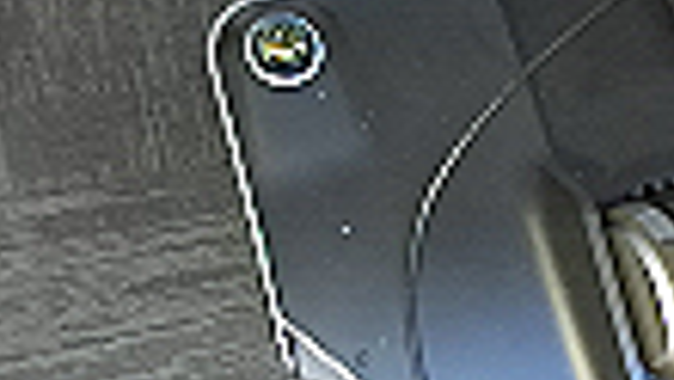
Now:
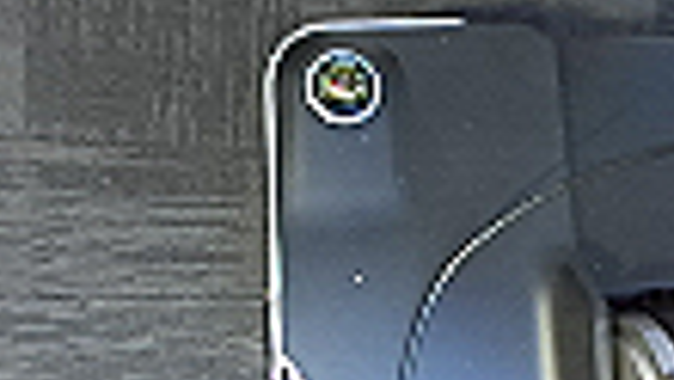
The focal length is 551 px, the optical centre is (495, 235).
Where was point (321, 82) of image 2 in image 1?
[261, 49]
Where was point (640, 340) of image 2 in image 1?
[633, 222]
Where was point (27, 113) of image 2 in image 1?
[11, 174]
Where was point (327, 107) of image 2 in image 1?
[273, 72]
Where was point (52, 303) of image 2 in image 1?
[75, 350]
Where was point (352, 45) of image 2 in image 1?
[284, 8]
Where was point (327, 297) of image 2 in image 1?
[316, 255]
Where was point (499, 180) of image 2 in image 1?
[461, 108]
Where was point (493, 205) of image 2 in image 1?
[459, 129]
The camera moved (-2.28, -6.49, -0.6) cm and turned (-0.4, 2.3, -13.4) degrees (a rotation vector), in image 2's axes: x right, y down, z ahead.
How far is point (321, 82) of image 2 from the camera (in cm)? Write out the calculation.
In image 1: (261, 49)
Lens distortion: small
Without the rotation = (261, 49) rotated by (0.4, -2.3, 13.4) degrees = (285, -11)
Disparity in y = -11 - 82 = -93 px
Pixels from centre = -11 - 235 = -246 px
Depth = (focal length * move down - pixels from centre * move ahead) / disparity = (551 * (-6.49) - (-246) * (-0.6)) / (-93) = (-3575.99 - 147.6) / (-93) = -3723.59 / (-93) = 40.0 cm
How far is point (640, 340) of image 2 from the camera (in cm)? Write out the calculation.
In image 1: (633, 222)
Lens distortion: small
Without the rotation = (633, 222) rotated by (0.4, -2.3, 13.4) degrees = (610, 248)
Disparity in y = 248 - 340 = -92 px
Pixels from centre = 248 - 235 = 13 px
Depth = (focal length * move down - pixels from centre * move ahead) / disparity = (551 * (-6.49) - 13 * (-0.6)) / (-92) = (-3575.99 - (-7.8)) / (-92) = -3568.19 / (-92) = 38.8 cm
